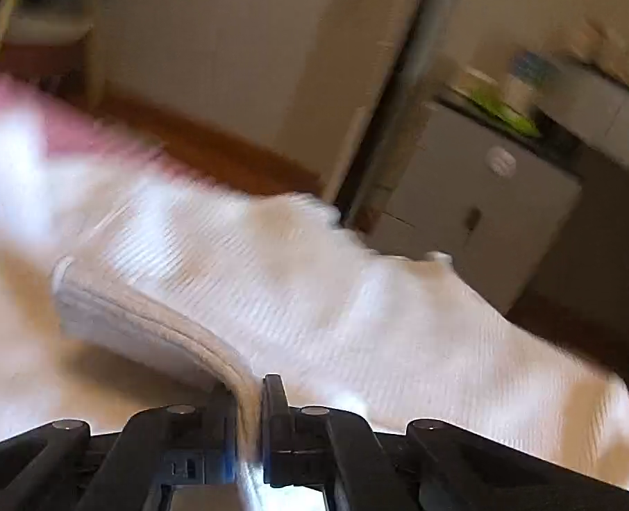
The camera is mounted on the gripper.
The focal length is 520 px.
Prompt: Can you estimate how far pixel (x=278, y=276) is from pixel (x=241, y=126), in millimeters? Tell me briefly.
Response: The distance of pixel (x=241, y=126) from pixel (x=278, y=276) is about 1547mm.

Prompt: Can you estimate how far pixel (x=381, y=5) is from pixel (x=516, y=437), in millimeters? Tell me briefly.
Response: The distance of pixel (x=516, y=437) from pixel (x=381, y=5) is about 1494mm.

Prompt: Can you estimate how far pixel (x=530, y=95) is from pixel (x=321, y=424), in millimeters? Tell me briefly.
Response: The distance of pixel (x=321, y=424) from pixel (x=530, y=95) is about 1431mm.

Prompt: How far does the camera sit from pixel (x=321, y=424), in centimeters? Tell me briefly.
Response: Measured from the camera, pixel (x=321, y=424) is 9.6cm away.

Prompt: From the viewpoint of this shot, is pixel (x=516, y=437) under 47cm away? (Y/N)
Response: Y

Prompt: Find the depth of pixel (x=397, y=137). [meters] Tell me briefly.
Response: Seen from the camera, pixel (x=397, y=137) lies at a depth of 1.324m.

